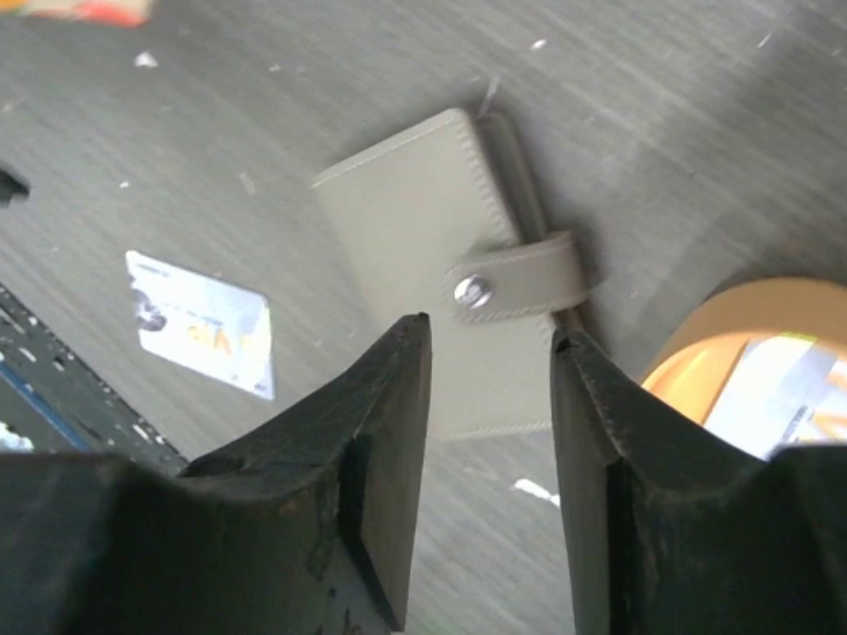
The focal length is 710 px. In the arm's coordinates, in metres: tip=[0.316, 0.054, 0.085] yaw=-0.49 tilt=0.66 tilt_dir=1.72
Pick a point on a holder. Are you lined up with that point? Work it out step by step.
Holder: at (425, 233)
Spot straight below the gripper: (601, 224)
Error right in the picture ≈ -0.053 m
Error up in the picture ≈ -0.005 m
Picture right, in the arm's axes = (cos(yaw), sin(yaw)) = (cos(-0.49), sin(-0.49)) = (0.882, -0.471)
Picture up, in the arm's axes = (-sin(yaw), cos(yaw)) = (0.471, 0.882)
Move = error right * picture right + error up * picture up = -0.053 * (0.882, -0.471) + (-0.005) * (0.471, 0.882) = (-0.049, 0.021) m
New position = tip + move = (0.316, 0.054) + (-0.049, 0.021) = (0.267, 0.075) m
Distance to move = sqrt((-0.049)^2 + 0.021^2) = 0.053 m
Lined up (within 0.02 m)? 0.053 >= 0.02, so no
